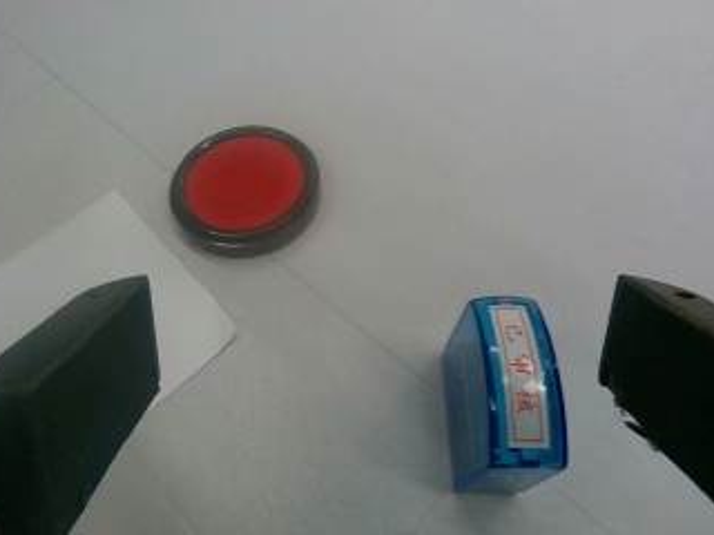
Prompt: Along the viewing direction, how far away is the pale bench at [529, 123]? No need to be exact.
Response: 25 cm

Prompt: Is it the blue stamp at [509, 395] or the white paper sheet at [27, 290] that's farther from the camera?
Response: the white paper sheet

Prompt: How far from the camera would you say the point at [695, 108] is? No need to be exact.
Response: 25 cm

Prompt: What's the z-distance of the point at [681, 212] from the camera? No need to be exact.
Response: 22 cm

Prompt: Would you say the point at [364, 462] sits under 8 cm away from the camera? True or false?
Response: false

